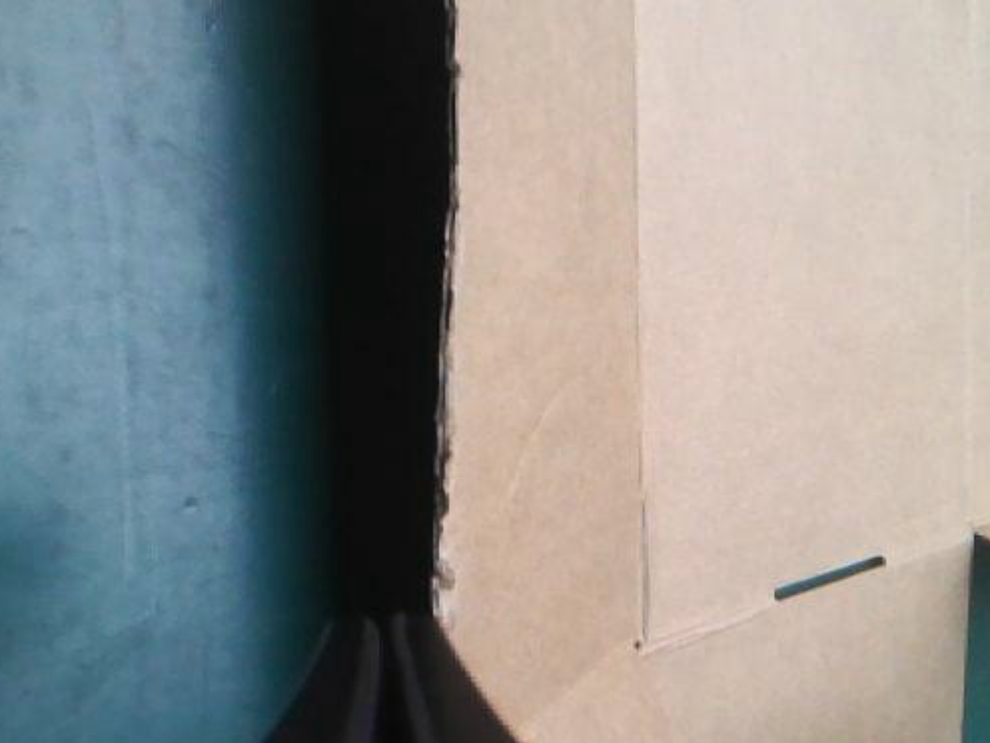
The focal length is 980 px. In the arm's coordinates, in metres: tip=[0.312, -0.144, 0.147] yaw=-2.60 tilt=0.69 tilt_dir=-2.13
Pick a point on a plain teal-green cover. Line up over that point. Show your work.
Plain teal-green cover: at (36, 554)
Going straight down, the gripper lands at: (144, 588)
Error right in the image ~ -0.018 m
Error up in the image ~ 0.009 m
Image right, in the arm's axes = (cos(yaw), sin(yaw)) = (cos(-2.60), sin(-2.60)) = (-0.857, -0.516)
Image up, in the arm's axes = (-sin(yaw), cos(yaw)) = (0.516, -0.857)
Move = error right * image right + error up * image up = -0.018 * (-0.857, -0.516) + 0.009 * (0.516, -0.857) = (0.020, 0.002) m
New position = tip + move = (0.312, -0.144) + (0.020, 0.002) = (0.332, -0.142) m
Distance to move = sqrt(0.020**2 + 0.002**2) = 0.02010 m
Lined up before the move (within 0.02 m)? 0.02010 >= 0.02, so no
